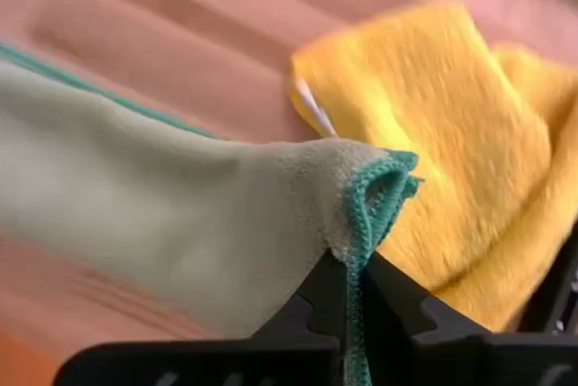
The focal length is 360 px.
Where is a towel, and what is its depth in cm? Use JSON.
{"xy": [406, 87], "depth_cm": 20.1}
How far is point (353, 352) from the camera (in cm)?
8.9
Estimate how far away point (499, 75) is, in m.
0.200
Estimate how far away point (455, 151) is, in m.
0.203
